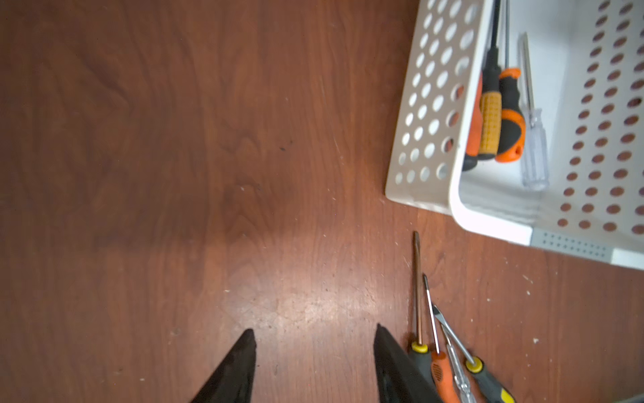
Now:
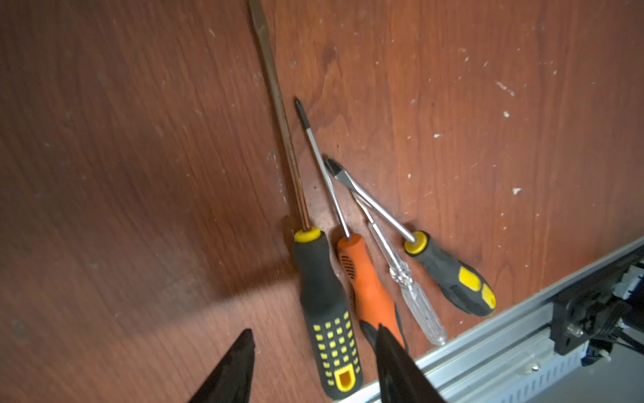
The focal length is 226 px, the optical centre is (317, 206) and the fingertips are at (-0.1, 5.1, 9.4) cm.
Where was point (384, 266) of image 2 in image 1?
[454, 376]
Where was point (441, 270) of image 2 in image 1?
[490, 388]
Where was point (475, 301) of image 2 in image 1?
out of view
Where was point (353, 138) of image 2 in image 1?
[445, 296]
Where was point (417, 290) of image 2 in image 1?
[472, 398]
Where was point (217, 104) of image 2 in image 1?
[390, 272]
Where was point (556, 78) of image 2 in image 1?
[557, 276]
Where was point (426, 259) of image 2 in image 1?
[481, 378]
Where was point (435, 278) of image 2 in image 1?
[484, 392]
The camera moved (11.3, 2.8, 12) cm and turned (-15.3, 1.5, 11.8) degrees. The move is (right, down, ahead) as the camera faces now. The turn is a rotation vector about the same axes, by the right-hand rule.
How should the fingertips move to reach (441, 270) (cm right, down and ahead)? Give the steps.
Match in image 1: (490, 388)
Lens distortion: small
Corrected for the turn = (490, 388) rotated by (15.3, -1.5, -11.8) degrees = (481, 272)
Shift in x = 481 - 441 = 40 px
Pixels from centre = 481 - 317 = 164 px
Depth = (focal length * move right - pixels from centre * move ahead) / shift = (226 * 11.3 - 164 * 12) / 40 = (2553.8 - 1968) / 40 = 585.8 / 40 = 14.6 cm
Right of the camera ≈ 8.1 cm
Down from the camera ≈ 3.8 cm
Offset = (right, down, depth) - fingertips = (8.1, 3.8, 14.6) - (-0.1, 5.1, 9.4) = (8.2, -1.3, 5.2) cm
Is that point where the fingertips would close? no
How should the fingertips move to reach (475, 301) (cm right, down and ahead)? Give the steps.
Match in image 1: out of view, so can't triangulate
Estimated depth ≈ 15.0 cm
Right of the camera ≈ 10.5 cm
Down from the camera ≈ 5.9 cm
Offset = (right, down, depth) - fingertips = (10.5, 5.9, 15.0) - (-0.1, 5.1, 9.4) = (10.6, 0.8, 5.6) cm
Is that point where the fingertips would close? no
